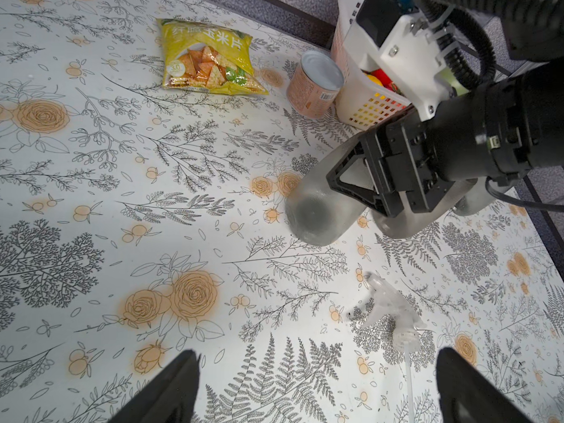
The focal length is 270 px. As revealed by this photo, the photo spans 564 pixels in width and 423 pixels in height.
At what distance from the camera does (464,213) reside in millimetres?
474

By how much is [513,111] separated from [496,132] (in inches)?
0.50

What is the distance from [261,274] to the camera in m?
0.300

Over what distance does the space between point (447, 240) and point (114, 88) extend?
1.707 feet

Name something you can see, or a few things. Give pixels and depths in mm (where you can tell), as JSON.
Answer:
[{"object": "pinkish can", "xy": [315, 84], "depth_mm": 392}, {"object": "clear spray nozzle", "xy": [392, 308]}, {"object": "yellow snack bag", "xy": [208, 62], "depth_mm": 354}]

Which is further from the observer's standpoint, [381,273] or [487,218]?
[487,218]

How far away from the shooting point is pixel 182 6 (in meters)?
0.445

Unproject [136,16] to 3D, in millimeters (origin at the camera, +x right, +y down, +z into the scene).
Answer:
(-198, -253, 398)

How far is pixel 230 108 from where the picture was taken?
38.8 centimetres

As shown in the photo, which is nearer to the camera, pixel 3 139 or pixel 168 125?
pixel 3 139

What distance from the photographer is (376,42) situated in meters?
0.179

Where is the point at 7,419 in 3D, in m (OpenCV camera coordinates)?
(-0.174, 0.125, 0.201)

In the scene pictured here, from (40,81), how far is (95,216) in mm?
154

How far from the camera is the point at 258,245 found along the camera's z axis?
314mm

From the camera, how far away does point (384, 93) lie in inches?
14.36

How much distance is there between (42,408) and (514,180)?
33.9cm

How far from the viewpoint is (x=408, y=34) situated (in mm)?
169

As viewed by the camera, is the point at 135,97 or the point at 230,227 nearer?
the point at 230,227
